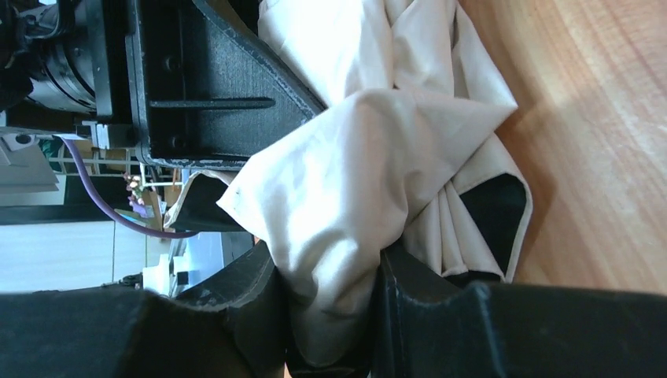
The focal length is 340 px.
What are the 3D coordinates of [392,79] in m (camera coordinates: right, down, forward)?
(0.018, -0.031, 0.098)

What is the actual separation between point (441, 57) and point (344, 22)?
0.101 feet

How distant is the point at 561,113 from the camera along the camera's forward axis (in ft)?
0.282

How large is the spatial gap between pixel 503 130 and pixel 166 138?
115mm

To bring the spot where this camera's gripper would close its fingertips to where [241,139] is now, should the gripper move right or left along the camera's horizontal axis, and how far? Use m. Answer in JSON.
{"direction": "left", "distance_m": 0.026}

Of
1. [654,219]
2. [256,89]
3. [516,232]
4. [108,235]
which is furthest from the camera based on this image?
[108,235]

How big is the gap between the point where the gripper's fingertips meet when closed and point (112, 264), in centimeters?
419.2

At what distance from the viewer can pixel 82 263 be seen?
349.4cm

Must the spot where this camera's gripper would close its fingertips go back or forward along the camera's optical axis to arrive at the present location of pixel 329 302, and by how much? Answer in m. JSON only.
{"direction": "back", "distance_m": 0.055}

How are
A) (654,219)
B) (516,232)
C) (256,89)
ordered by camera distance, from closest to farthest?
(654,219), (516,232), (256,89)

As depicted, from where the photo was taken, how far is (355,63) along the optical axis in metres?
0.097

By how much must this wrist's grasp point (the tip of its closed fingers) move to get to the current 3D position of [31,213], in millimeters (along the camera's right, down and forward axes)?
(-3219, 262, 3460)

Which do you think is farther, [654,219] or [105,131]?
[105,131]

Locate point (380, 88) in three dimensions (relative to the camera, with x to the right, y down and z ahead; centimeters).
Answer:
(1.4, -2.7, 9.1)

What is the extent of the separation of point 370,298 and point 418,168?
0.041 metres

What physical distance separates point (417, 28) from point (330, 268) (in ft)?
0.240

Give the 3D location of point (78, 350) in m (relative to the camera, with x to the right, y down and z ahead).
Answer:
(-0.023, 0.015, 0.030)

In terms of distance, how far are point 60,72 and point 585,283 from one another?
0.678ft

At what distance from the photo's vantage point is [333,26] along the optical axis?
0.339ft

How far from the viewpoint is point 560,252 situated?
86mm

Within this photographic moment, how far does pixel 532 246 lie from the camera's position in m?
0.093

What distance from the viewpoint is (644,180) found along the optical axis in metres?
0.072

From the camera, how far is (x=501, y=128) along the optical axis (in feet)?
0.329

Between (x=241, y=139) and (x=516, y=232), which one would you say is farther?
(x=241, y=139)

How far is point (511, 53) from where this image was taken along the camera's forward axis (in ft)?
0.319

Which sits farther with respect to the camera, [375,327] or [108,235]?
[108,235]

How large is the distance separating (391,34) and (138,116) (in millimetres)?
93
